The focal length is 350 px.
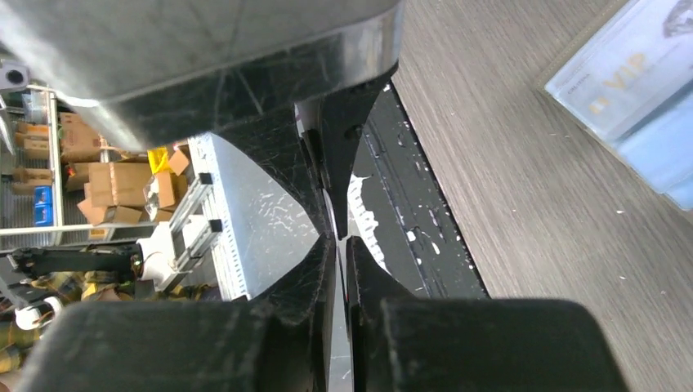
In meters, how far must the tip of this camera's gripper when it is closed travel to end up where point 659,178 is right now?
0.209

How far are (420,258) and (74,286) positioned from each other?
855mm

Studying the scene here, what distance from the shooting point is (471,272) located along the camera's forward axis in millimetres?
355

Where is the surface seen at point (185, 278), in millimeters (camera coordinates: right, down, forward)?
(-447, 220, 961)

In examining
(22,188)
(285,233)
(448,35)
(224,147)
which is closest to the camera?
(448,35)

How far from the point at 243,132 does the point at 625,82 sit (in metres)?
0.279

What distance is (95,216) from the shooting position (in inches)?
123.95

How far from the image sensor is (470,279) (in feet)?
1.166

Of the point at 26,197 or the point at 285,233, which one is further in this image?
the point at 26,197

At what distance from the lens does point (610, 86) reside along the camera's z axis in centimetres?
25.6

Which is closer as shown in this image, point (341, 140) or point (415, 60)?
point (341, 140)

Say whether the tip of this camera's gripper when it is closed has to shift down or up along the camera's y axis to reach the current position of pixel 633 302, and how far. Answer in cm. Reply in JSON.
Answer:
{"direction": "down", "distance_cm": 6.2}

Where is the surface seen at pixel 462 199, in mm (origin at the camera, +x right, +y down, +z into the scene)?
(116, 2, 361)

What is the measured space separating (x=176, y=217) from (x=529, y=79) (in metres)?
0.871

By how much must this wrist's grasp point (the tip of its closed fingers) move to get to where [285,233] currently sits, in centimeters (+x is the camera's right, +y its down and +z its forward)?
(-10.2, 4.3, 44.0)

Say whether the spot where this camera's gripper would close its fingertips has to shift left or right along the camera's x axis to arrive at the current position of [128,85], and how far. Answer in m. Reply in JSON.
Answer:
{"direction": "left", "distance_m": 0.029}

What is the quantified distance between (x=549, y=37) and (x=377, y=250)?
284 millimetres

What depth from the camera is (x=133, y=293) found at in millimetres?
934

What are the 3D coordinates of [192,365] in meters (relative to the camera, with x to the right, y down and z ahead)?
(-0.014, 0.015, 0.031)

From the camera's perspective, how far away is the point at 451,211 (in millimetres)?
369

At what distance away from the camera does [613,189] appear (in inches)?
10.54

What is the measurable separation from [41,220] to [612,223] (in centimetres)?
393.5

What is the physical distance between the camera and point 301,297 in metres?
0.078

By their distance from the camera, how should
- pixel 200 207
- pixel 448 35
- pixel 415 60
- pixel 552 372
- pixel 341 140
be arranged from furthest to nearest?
1. pixel 200 207
2. pixel 415 60
3. pixel 448 35
4. pixel 341 140
5. pixel 552 372

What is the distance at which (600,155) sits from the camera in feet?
0.898

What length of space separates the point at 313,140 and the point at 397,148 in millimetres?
294

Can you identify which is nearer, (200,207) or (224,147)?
(224,147)
